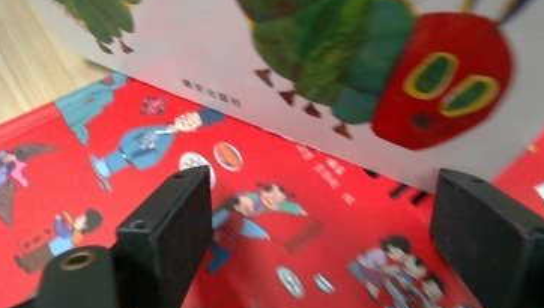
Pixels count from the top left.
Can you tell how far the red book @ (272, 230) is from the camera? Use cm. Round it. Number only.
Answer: 10
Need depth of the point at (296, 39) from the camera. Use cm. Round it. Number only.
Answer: 9
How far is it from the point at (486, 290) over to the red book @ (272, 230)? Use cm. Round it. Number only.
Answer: 6
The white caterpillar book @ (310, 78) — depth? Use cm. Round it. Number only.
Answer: 9
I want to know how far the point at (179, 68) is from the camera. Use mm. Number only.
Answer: 119
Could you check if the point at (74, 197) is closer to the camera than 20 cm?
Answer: yes
